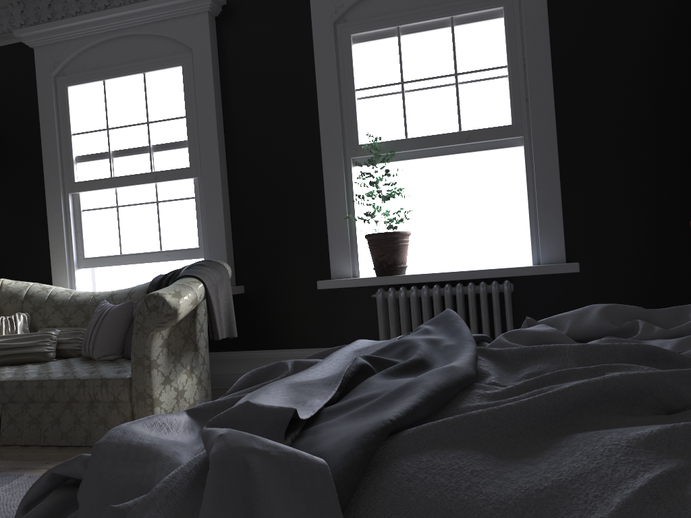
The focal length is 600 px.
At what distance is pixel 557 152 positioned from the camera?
4472 millimetres

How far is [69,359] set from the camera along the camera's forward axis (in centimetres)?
465

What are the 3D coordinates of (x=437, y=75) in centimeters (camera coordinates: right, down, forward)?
(73, -155, 475)

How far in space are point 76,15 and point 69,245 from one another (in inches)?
85.7

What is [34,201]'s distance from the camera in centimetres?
590

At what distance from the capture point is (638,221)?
4.47m

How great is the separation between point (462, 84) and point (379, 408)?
3.97m

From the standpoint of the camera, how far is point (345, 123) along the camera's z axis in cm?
493

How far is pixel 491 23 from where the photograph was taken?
4624 mm

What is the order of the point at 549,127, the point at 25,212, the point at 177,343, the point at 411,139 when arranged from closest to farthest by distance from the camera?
1. the point at 177,343
2. the point at 549,127
3. the point at 411,139
4. the point at 25,212

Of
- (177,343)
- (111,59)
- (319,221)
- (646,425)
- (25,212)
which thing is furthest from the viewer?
(25,212)

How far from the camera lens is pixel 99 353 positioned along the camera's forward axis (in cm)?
441

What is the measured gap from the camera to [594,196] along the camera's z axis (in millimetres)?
4538

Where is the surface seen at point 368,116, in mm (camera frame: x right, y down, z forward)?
(191, -1267, 4901)

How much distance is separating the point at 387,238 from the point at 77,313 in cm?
265

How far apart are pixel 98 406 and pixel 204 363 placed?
2.57 ft

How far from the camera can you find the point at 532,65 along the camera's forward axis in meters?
4.50

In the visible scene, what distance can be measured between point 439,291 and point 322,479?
12.3ft

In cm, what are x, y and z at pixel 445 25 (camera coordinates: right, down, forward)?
(79, -193, 472)

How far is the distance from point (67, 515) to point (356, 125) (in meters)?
4.21

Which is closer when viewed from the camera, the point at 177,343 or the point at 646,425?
the point at 646,425

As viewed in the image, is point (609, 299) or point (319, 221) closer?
point (609, 299)

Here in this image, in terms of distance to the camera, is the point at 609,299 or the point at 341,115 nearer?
the point at 609,299
